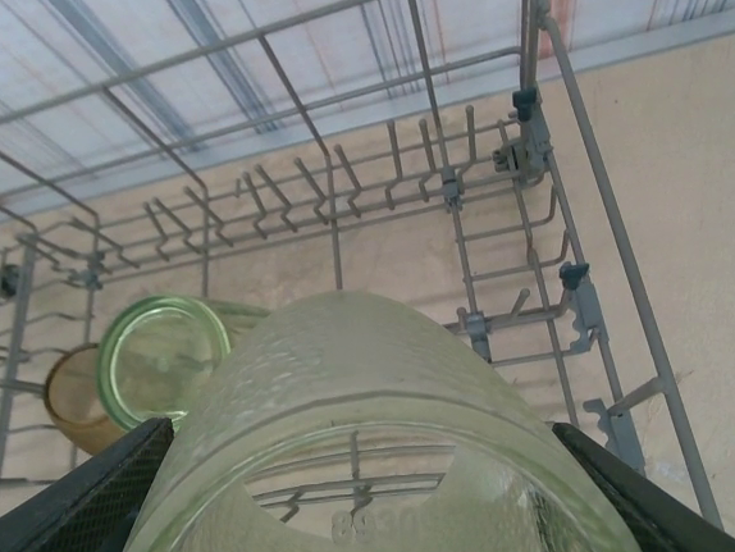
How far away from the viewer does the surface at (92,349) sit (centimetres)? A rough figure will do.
The camera is 29 cm from the surface at (92,349).
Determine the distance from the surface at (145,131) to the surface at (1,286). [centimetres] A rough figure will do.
Approximately 20 cm.
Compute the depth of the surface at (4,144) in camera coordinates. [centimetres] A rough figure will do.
Maybe 49 cm.
